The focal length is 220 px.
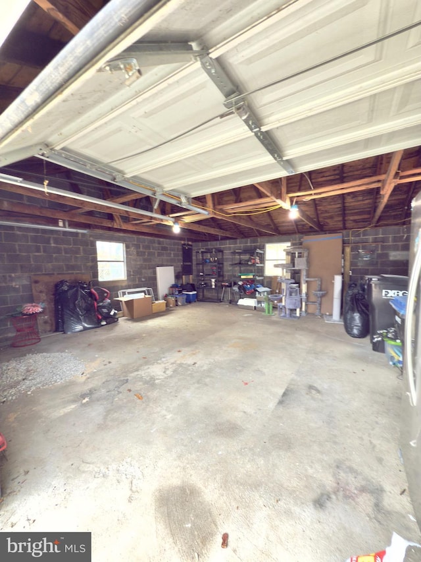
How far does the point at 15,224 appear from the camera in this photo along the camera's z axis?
4098mm

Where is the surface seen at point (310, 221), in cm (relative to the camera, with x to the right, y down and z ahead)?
(266, -160, 575)

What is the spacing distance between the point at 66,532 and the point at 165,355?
2.30 meters

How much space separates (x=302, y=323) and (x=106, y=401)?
456 centimetres

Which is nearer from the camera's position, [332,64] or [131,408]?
[332,64]

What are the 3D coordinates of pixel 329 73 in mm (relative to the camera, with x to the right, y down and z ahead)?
(610, -1059, 1101)

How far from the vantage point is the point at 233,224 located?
23.9 feet

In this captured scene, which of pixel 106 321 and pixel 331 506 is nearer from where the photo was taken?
pixel 331 506

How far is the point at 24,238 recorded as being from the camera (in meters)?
4.50

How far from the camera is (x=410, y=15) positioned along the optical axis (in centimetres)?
86

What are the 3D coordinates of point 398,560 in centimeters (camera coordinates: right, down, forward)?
(83, 123, 95)

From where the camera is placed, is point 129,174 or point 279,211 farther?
point 279,211

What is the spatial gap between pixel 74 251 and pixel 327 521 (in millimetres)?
6186

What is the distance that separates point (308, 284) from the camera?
21.1 ft

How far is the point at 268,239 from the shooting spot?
25.0ft

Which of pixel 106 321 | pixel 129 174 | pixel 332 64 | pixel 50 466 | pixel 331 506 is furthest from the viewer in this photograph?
pixel 106 321

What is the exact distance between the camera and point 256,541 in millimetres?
1087

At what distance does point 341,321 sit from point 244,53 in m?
5.79

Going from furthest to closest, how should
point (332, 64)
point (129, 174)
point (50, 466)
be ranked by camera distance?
point (129, 174) > point (50, 466) > point (332, 64)

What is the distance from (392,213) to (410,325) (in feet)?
19.3

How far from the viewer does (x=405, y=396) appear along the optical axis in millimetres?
1415

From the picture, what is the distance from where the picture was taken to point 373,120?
1.46m

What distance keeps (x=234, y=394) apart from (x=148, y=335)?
2.66m
